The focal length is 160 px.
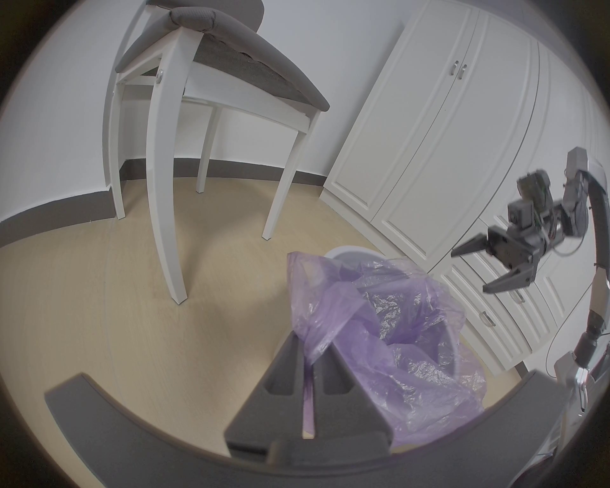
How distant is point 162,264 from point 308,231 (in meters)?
0.562

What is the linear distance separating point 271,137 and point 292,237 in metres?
0.607

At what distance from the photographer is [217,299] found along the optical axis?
333 mm

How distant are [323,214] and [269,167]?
438 mm

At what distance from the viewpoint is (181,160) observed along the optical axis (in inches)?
22.79

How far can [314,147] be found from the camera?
103.4 centimetres

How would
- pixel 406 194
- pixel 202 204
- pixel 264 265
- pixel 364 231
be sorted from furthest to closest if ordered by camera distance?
pixel 364 231 → pixel 406 194 → pixel 202 204 → pixel 264 265

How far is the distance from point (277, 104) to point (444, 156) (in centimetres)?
75.5

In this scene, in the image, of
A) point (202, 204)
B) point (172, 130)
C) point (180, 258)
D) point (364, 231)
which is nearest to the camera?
point (172, 130)

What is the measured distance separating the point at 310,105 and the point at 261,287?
1.525 ft

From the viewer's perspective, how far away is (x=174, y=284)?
9.61 inches

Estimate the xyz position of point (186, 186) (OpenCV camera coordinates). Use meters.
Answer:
(-0.507, -0.246, 0.593)

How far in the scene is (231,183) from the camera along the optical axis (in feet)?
2.532

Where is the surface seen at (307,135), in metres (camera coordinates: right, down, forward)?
(0.006, -0.273, 0.369)

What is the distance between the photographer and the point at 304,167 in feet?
3.653

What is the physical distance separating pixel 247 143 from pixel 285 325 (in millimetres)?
848

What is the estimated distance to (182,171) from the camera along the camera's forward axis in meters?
0.614

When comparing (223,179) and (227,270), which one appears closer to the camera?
(227,270)

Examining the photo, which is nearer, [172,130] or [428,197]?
[172,130]

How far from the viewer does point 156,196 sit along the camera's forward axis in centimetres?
14.7

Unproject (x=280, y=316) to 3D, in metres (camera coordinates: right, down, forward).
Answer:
(-0.059, 0.169, 0.369)

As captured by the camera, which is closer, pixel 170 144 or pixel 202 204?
pixel 170 144

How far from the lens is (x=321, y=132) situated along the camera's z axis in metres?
0.972
